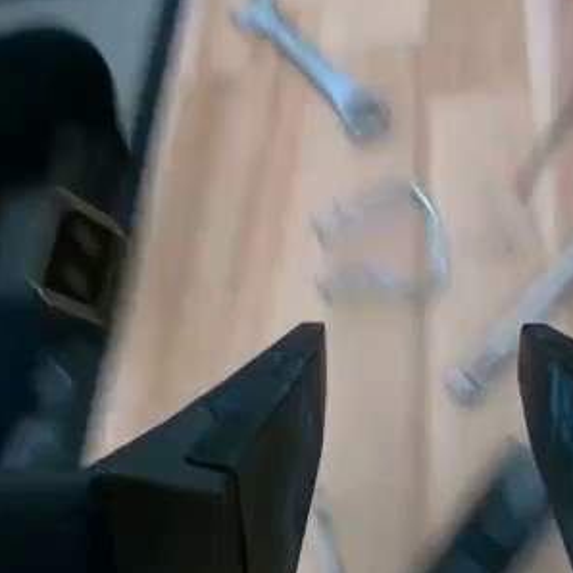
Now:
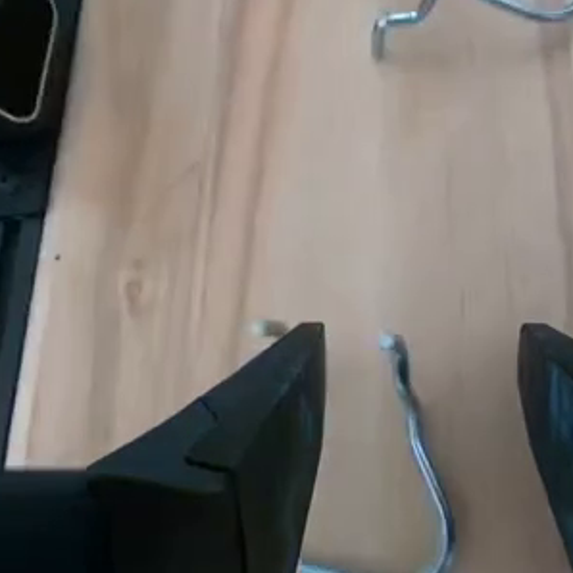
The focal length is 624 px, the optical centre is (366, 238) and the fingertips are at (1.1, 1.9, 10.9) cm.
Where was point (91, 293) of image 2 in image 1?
[135, 420]
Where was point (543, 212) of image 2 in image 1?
[401, 409]
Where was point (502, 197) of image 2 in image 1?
[382, 397]
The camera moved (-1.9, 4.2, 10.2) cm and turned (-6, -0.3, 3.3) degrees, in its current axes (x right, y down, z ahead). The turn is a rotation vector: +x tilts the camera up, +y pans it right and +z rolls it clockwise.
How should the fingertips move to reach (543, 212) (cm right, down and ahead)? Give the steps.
In image 1: (401, 409)
Lens distortion: small
Corrected for the turn = (401, 409) rotated by (6, 0.3, -3.3) degrees = (411, 338)
Shift in x = 411 - 543 = -132 px
Pixels from centre = 411 - 366 = 45 px
Depth = (focal length × move right - pixels from centre × move ahead) / shift = (624 × (-1.9) - 45 × 10.2) / (-132) = (-1185.6 - 459) / (-132) = -1644.6 / (-132) = 12.5 cm
Right of the camera = (x - centre x) × depth / focal length = (543 - 366) × 12.5 / 624 = 3.5 cm
Down from the camera = (y - centre y) × depth / focal length = (212 - 238) × 12.5 / 624 = -0.5 cm
From the fingertips = (right, down, depth) - fingertips = (3.5, -0.5, 12.5) - (1.1, 1.9, 10.9) = (2.4, -2.4, 1.6) cm
Between the fingers? no
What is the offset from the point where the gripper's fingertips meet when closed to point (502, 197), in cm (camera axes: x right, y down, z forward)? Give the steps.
In image 1: (382, 397)
Lens distortion: small
Corrected for the turn = (382, 397) rotated by (6, 0.3, -3.3) degrees = (392, 328)
Shift in y = 328 - 197 = 131 px
Pixels from centre = 328 - 238 = 90 px
Depth = (focal length × move down - pixels from centre × move ahead) / shift = (624 × 4.2 - 90 × 10.2) / 131 = (2620.8 - 918) / 131 = 1702.8 / 131 = 13.0 cm
Right of the camera = (x - centre x) × depth / focal length = (502 - 366) × 13.0 / 624 = 2.8 cm
Down from the camera = (y - centre y) × depth / focal length = (197 - 238) × 13.0 / 624 = -0.9 cm
From the fingertips = (right, down, depth) - fingertips = (2.8, -0.9, 13.0) - (1.1, 1.9, 10.9) = (1.7, -2.8, 2.1) cm
Between the fingers? no
